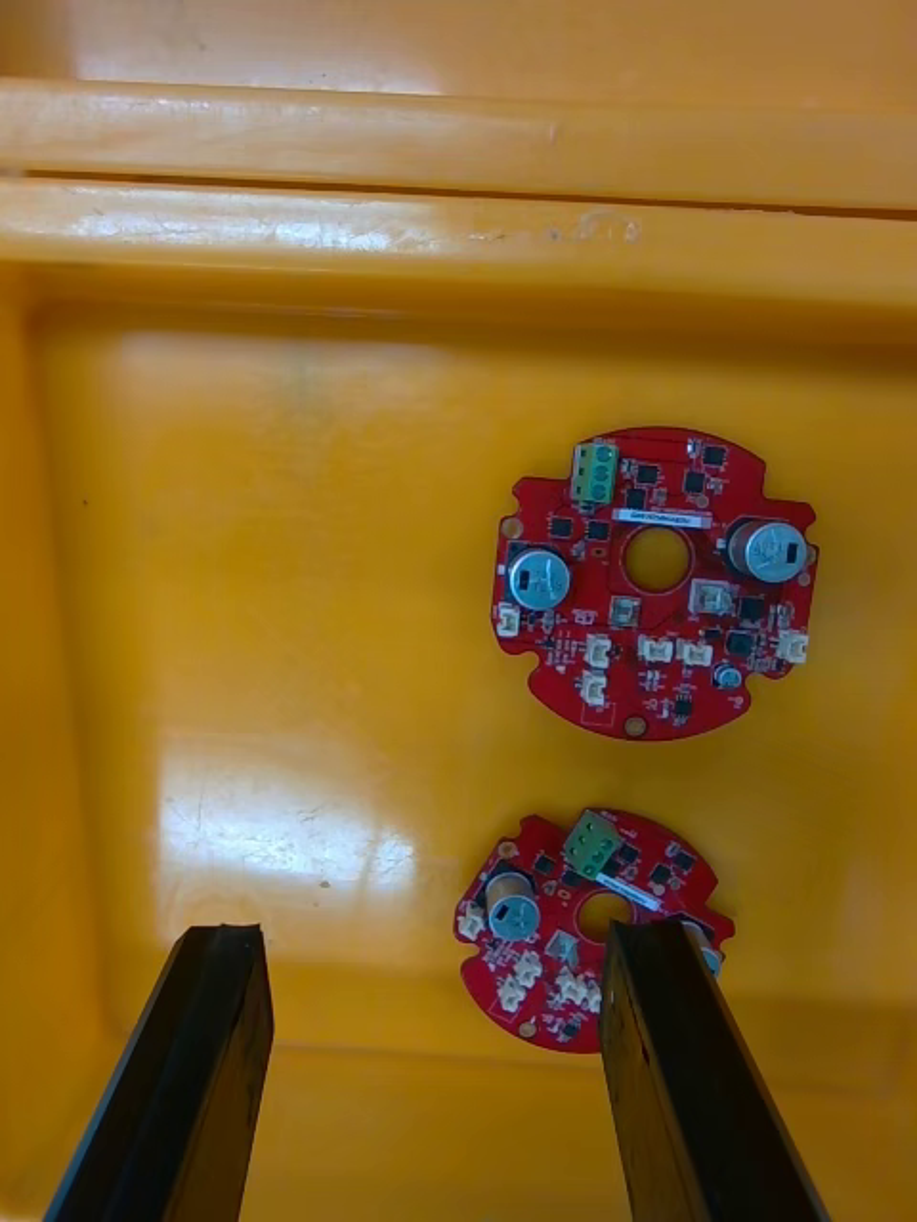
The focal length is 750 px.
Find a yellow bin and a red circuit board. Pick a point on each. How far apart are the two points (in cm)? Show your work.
Yellow bin: at (272, 375), depth ≈ 21.4 cm
Red circuit board: at (768, 631), depth ≈ 21.7 cm
Offset across the image ≈ 16.1 cm
Depth offset = 21.7 − 21.4 = 0.3 cm
Distance = √(offset across the image² + depth offset²) = √(16.1² + 0.3²) = 16.1 cm
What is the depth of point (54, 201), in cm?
14.3
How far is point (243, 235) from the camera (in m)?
0.144
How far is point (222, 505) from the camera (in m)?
0.226
